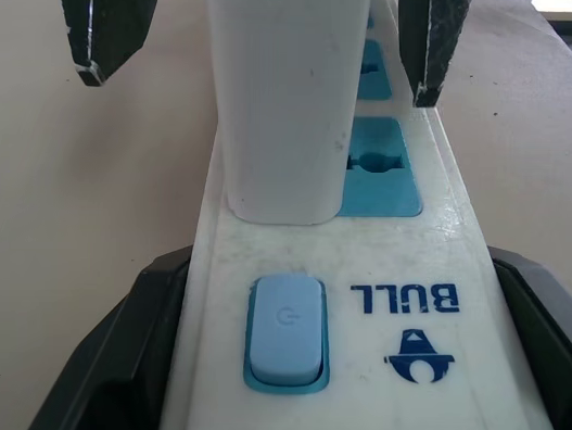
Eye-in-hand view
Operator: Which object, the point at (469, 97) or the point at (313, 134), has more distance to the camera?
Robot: The point at (469, 97)
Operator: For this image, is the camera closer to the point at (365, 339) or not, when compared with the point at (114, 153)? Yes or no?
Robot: Yes
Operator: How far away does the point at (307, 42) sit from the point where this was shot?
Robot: 6.2 cm
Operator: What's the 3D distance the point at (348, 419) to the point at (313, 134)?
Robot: 4.6 cm
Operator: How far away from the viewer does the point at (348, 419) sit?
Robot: 6.3 cm
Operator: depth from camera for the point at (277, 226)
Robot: 8.6 cm
